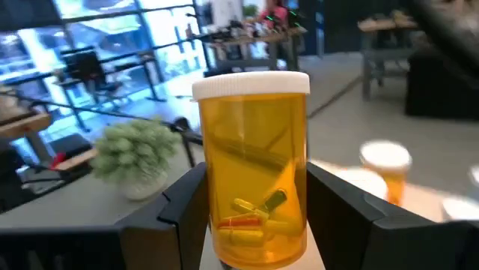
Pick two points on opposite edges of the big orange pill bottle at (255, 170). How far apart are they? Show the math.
True size ≈ 3.5 cm
Edges: (208, 170), (305, 170)
Size in the image = 305 − 208 = 97 px
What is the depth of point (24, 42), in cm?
295.0
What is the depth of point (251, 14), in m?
3.122
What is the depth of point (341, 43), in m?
3.935
